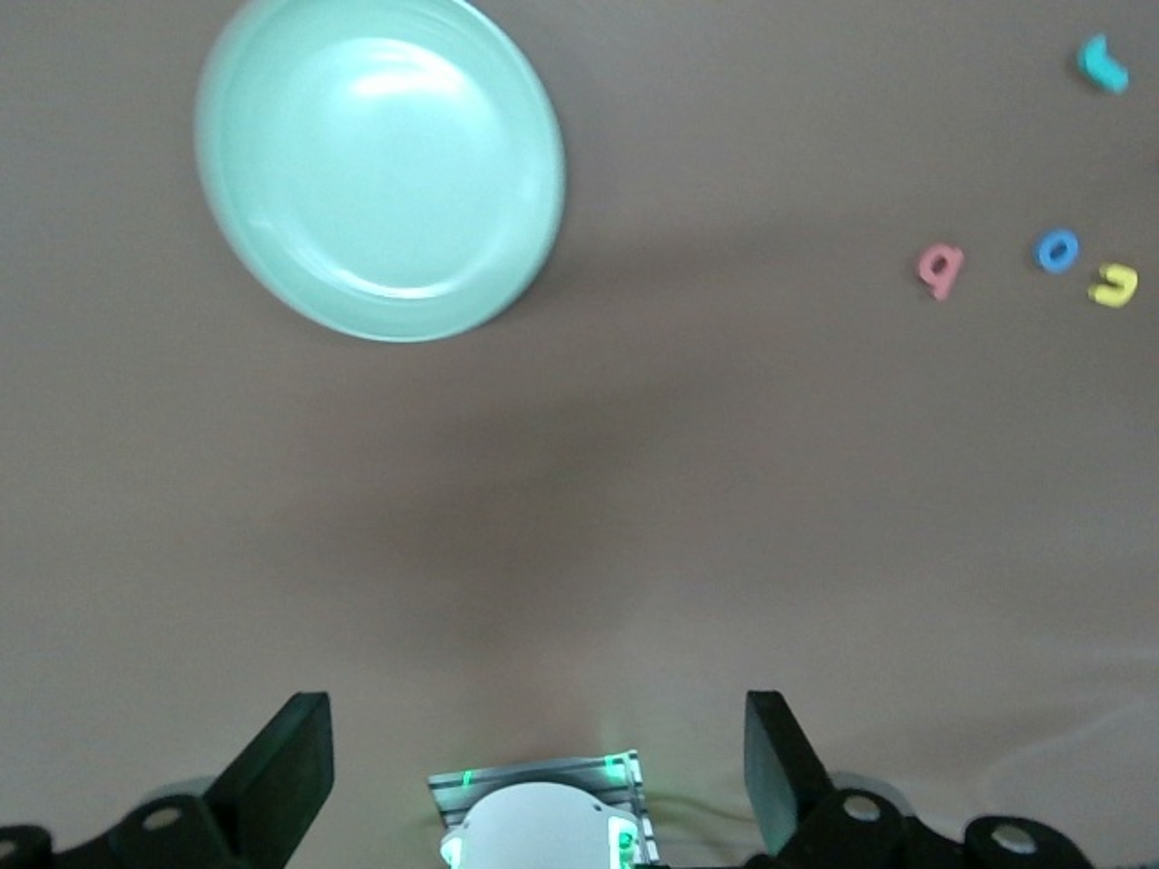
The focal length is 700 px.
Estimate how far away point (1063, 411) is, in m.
0.502
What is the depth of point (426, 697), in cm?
59.7
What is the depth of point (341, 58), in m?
0.388
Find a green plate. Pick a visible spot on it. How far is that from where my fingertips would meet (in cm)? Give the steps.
Where the fingertips would meet: at (540, 707), depth ≈ 16.4 cm
Green plate: at (381, 149), depth ≈ 40.9 cm
Ahead = object depth − fingertip depth = 40.9 − 16.4 = 24.5 cm
Right of the fingertips ≈ -10.9 cm
Down from the fingertips ≈ -23.4 cm
Straight-line distance = √(ahead² + right² + down²) = √(24.5² + (-10.9)² + (-23.4)²) = 35.6 cm
